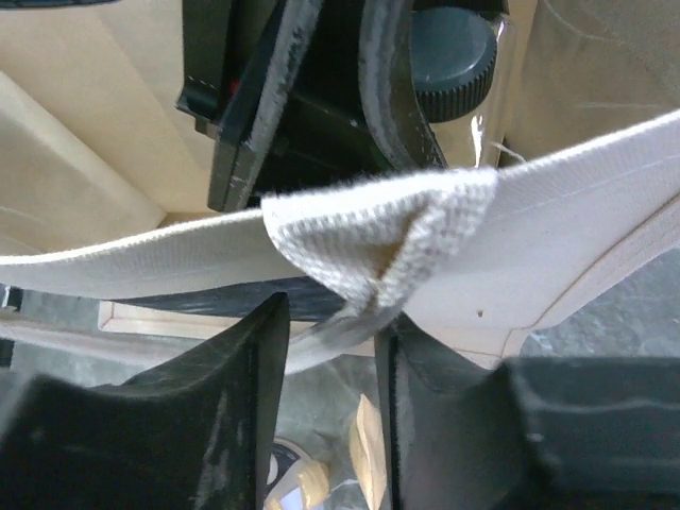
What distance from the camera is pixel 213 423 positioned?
68mm

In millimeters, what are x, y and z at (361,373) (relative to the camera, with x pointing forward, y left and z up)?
(343, -11, -100)

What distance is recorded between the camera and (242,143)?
0.270ft

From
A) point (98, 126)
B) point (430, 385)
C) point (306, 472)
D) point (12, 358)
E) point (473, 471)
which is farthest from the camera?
point (12, 358)

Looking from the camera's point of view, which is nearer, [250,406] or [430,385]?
[430,385]

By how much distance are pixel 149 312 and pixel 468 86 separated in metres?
0.341

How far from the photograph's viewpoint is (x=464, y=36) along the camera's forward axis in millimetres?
120

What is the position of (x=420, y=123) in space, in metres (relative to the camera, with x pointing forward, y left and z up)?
(0.094, -0.016, 0.029)

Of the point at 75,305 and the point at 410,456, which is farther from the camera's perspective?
the point at 75,305

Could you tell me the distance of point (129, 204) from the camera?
340mm

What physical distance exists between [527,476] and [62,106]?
33.3 cm

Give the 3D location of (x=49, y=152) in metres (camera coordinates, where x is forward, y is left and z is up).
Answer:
(0.263, 0.190, 0.063)

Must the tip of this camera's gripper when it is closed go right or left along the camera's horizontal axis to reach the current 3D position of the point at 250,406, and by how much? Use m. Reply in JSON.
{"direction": "left", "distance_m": 0.019}

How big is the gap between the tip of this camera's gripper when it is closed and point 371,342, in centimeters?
21.2

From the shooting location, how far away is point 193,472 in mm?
64

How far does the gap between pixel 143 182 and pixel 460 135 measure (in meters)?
0.303

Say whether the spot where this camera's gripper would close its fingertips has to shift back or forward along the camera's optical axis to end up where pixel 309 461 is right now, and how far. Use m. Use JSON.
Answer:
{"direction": "forward", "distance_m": 0.076}

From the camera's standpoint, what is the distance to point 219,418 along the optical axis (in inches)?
2.84

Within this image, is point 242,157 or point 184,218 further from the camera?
point 184,218

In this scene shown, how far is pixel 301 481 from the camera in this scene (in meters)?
0.214

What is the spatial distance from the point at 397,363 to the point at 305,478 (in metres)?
0.162

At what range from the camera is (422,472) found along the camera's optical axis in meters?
0.066

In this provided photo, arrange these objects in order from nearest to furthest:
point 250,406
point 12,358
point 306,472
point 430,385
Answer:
point 430,385, point 250,406, point 306,472, point 12,358

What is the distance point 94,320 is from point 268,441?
1.106 feet

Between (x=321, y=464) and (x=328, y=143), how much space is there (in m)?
0.200

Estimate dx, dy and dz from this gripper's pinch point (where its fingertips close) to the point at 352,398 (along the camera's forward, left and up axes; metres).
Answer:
(0.187, -0.006, -0.102)

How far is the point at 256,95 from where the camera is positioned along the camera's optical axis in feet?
0.277
